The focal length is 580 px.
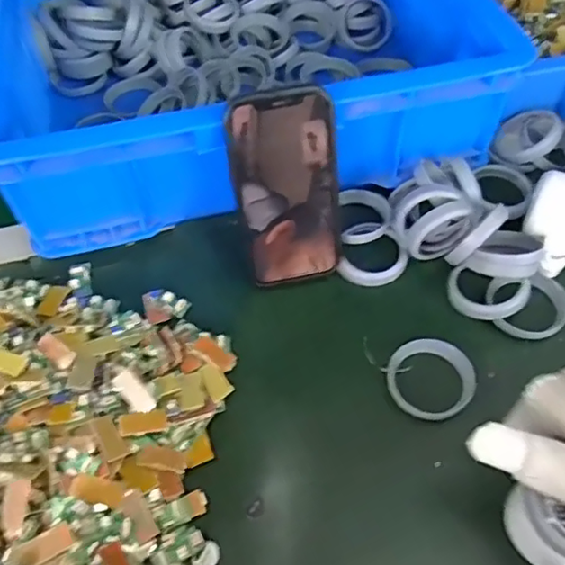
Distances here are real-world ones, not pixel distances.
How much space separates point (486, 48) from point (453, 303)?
0.688ft

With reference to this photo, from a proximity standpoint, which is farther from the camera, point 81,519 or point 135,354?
point 135,354

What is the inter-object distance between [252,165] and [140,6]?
0.309 m

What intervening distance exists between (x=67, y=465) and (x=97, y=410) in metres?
0.040

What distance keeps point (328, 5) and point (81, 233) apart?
15.11 inches

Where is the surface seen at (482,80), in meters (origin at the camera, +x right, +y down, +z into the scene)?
(0.155, -0.156, 0.452)

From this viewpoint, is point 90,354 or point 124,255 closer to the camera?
point 90,354

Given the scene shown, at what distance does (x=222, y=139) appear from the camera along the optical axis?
1.342 feet

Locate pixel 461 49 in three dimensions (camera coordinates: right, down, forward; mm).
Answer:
(154, -200, 500)

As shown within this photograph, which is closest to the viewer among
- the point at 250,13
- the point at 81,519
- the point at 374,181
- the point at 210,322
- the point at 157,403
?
the point at 81,519

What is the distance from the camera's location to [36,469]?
1.209 ft

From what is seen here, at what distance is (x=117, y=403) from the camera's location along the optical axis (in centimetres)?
40.2

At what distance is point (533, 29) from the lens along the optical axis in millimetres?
605

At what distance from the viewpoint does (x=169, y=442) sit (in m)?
0.393

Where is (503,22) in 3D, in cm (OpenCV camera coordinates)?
(17.5, -20.6, 46.2)

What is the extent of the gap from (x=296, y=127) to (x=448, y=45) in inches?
8.15

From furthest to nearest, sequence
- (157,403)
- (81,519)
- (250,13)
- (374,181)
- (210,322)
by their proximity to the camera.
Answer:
1. (250,13)
2. (374,181)
3. (210,322)
4. (157,403)
5. (81,519)

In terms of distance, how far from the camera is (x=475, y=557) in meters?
0.400

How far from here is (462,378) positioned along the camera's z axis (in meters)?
0.420

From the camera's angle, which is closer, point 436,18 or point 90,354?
point 90,354

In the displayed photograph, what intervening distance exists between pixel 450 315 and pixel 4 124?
37.0 centimetres

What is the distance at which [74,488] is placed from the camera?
1.174ft

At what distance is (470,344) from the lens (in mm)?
436
